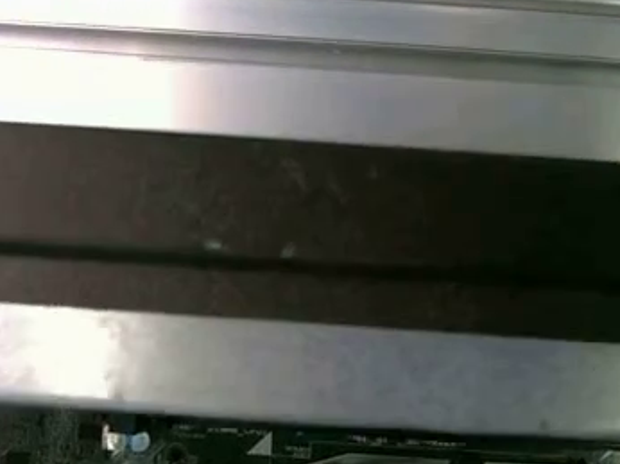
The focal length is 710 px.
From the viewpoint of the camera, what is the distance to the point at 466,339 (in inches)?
1.83

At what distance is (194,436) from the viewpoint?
0.20 m

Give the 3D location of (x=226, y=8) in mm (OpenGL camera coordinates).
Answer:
(-25, 69, -222)

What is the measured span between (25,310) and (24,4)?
0.664 ft

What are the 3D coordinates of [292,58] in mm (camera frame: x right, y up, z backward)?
(-5, 54, -223)

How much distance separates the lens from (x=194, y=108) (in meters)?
0.22

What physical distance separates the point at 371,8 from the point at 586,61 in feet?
0.23

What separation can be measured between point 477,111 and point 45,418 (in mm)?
154

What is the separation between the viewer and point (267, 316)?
47mm

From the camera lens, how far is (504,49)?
216 millimetres

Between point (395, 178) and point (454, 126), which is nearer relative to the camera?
point (395, 178)

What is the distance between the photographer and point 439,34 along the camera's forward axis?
0.22 m

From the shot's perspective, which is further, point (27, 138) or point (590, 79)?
point (590, 79)

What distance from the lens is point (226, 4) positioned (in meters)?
0.22

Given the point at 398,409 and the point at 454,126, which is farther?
the point at 454,126

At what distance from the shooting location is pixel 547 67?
0.712 feet
